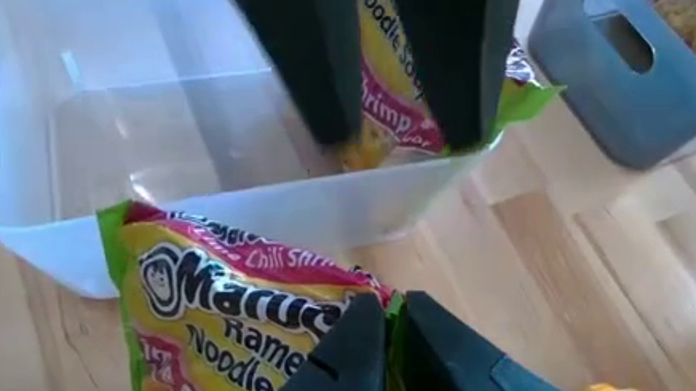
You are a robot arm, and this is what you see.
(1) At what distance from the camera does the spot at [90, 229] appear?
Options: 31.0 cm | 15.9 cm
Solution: 15.9 cm
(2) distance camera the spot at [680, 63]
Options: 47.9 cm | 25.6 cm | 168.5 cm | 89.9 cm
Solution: 25.6 cm
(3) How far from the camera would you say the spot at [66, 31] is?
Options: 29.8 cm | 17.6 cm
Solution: 29.8 cm
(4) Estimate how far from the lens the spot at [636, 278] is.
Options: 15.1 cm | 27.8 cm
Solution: 27.8 cm
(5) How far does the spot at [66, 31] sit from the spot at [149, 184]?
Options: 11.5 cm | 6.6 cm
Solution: 11.5 cm
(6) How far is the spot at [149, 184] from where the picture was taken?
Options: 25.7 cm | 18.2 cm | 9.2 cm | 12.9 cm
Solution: 25.7 cm
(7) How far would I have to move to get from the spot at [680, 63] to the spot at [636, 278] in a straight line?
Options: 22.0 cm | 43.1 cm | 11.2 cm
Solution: 11.2 cm
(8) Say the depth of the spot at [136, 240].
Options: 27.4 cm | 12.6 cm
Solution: 12.6 cm
